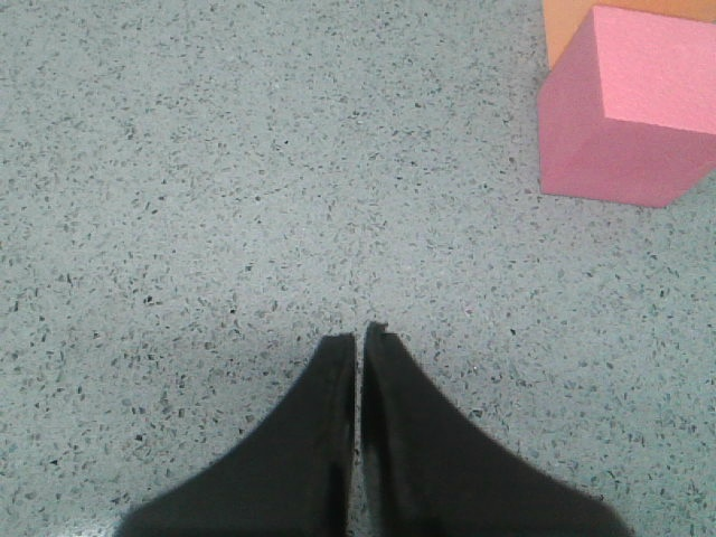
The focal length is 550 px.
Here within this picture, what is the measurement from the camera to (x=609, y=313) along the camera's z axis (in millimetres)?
238

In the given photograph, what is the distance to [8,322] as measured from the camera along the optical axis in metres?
0.211

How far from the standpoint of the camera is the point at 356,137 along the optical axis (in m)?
0.261

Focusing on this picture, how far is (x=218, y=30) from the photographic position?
27.9 centimetres

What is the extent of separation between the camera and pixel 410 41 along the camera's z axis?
28.9 cm

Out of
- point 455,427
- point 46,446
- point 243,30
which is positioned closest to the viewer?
point 455,427

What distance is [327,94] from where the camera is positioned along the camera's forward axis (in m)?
0.270

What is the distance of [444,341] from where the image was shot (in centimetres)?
22.5

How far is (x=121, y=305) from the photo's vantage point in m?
0.218

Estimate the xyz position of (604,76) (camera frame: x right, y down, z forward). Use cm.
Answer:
(9.6, -6.5, 21.6)

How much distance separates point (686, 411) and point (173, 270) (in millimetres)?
216

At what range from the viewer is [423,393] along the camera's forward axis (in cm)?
8.8

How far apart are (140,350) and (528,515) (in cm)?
18.5

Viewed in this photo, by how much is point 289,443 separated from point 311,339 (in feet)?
0.485

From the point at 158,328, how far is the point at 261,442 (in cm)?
15.7

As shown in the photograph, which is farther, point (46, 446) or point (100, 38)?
point (100, 38)

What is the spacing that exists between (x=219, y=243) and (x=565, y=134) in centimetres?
15.7

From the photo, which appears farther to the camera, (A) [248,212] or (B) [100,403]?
(A) [248,212]

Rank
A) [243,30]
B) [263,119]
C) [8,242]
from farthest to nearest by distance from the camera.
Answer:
1. [243,30]
2. [263,119]
3. [8,242]

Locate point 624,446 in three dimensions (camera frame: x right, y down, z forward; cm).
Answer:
(10.4, 7.9, 21.6)

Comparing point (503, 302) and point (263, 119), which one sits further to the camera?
point (263, 119)

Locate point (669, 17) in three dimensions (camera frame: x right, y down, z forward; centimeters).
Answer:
(13.1, -9.5, 23.3)
